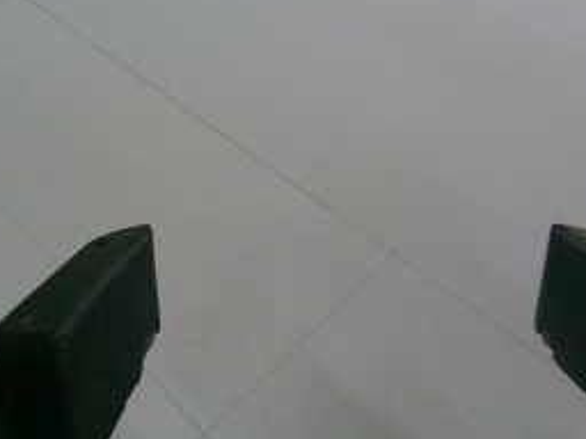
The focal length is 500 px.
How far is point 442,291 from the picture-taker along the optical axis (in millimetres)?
182

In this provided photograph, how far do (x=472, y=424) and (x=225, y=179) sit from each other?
5.36 inches

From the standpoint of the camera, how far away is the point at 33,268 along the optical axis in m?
0.194

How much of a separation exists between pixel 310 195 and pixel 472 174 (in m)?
0.072

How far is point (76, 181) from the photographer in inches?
8.73

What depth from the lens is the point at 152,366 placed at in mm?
169

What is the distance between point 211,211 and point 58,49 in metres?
0.157

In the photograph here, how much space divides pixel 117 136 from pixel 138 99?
0.090ft

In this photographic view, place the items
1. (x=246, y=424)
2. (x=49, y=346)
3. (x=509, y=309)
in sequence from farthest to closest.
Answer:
(x=509, y=309) → (x=246, y=424) → (x=49, y=346)

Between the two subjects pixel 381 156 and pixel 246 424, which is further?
pixel 381 156

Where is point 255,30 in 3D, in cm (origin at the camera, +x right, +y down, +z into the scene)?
(-2.2, -11.0, 29.0)

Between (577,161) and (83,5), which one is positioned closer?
(577,161)

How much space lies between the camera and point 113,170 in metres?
0.226

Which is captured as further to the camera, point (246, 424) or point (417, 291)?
point (417, 291)

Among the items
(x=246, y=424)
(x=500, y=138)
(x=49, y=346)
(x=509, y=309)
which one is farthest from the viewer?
(x=500, y=138)

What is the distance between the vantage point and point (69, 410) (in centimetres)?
6.6

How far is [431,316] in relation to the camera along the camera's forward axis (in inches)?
6.94

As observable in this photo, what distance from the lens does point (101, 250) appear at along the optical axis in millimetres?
86

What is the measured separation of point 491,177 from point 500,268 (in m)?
0.048

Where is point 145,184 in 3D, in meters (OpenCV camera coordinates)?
(-0.065, -0.016, 0.220)

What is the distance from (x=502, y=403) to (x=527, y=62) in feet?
0.618

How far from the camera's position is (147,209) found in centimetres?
21.1

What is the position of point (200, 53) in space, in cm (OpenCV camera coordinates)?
(-5.1, -9.2, 27.8)
